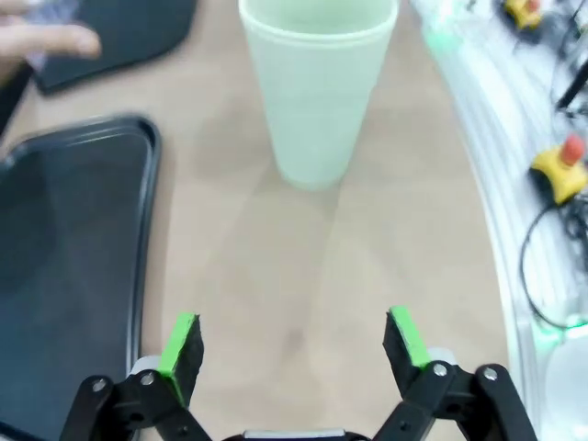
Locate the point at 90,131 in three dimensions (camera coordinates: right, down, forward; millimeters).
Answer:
(-229, -107, 318)

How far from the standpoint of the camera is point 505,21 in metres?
0.595

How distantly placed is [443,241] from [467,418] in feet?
0.645

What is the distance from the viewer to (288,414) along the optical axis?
214 mm

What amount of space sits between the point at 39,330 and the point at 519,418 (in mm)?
346

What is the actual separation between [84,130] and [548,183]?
668mm

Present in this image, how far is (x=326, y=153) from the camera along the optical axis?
236 millimetres

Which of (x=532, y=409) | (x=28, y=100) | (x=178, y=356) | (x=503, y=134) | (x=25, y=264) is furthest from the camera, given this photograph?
(x=503, y=134)

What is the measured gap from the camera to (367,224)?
271 millimetres

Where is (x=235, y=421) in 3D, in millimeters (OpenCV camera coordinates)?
(-42, 143, 212)

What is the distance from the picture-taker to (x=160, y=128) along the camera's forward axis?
31.8cm

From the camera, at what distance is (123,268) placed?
25.8cm

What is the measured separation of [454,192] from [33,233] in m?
0.422

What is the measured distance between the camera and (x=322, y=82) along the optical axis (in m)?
0.163

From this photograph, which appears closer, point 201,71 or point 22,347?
point 22,347

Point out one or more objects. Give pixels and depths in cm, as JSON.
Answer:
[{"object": "tumbler", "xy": [317, 88], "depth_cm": 16.8}]

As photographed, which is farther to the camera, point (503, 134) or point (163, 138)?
point (503, 134)

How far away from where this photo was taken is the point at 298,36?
0.450ft
